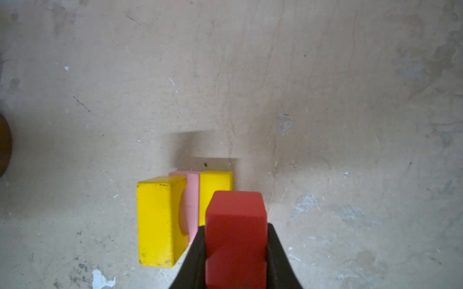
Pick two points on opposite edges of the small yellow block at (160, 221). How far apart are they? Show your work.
Real span ≈ 3.0 cm
Edge pixels: (138, 223), (178, 221)
Span in pixels = √((178 − 138)² + (223 − 221)²) = 40 px
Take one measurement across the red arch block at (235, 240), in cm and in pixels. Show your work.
Real span ≈ 2.9 cm
Edge pixels: (205, 240), (266, 240)
Span in pixels = 266 − 205 = 61 px
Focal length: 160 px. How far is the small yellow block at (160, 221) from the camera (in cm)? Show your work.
Depth = focal length × real span / span in pixels = 160 × 3.0 / 40 = 12.0 cm
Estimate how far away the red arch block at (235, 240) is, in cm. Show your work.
Depth = focal length × real span / span in pixels = 160 × 2.9 / 61 = 7.6 cm
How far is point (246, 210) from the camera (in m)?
0.082
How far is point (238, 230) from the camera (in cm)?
7.7
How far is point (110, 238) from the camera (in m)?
0.177
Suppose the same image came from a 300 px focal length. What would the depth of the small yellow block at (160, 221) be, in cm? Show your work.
Depth = focal length × real span / span in pixels = 300 × 3.0 / 40 = 22.5 cm
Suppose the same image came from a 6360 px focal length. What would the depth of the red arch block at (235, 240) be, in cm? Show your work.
Depth = focal length × real span / span in pixels = 6360 × 2.9 / 61 = 302.4 cm
